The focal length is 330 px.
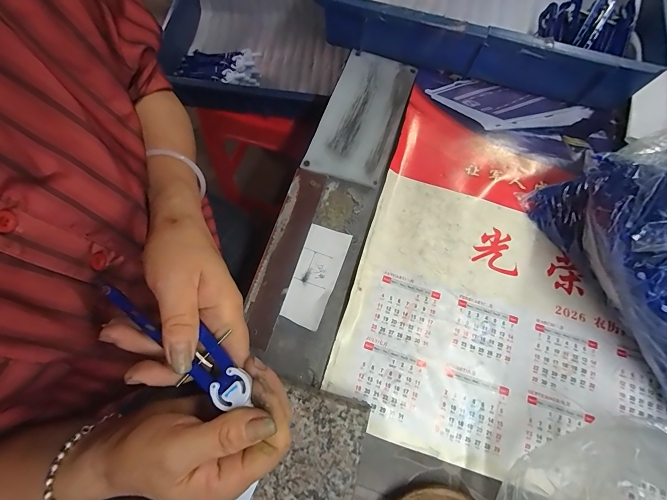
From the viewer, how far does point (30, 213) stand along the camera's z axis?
0.199 m

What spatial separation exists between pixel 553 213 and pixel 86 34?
1.454 ft

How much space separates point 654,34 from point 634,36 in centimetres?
2.0

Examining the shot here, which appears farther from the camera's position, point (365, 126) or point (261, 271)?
point (365, 126)

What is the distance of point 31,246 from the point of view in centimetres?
20.2

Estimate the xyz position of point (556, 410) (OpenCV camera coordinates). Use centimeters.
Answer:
(21.2, 15.2, 31.3)

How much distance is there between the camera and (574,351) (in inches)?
12.99

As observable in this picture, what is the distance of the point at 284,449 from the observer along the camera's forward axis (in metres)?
0.204

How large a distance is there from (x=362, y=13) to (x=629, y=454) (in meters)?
0.494

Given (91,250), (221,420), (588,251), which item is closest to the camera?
(221,420)

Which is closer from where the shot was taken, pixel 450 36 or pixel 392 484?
pixel 392 484

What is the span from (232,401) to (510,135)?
44.1 centimetres

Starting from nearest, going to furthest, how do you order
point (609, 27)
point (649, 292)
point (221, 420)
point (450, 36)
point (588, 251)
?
point (221, 420) < point (649, 292) < point (588, 251) < point (450, 36) < point (609, 27)

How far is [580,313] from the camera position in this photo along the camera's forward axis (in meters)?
0.345

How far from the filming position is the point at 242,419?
0.193 meters

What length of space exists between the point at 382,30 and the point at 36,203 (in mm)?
402

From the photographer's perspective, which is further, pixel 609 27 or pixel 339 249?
pixel 609 27

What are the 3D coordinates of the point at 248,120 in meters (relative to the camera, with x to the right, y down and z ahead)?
(-0.165, -0.251, 0.638)

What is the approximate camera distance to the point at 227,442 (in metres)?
0.189

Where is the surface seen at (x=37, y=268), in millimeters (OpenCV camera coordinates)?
(-184, 12, 205)

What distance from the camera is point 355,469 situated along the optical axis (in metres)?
0.270

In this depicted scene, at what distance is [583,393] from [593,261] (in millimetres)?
128

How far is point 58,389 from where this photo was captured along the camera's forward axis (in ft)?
0.843
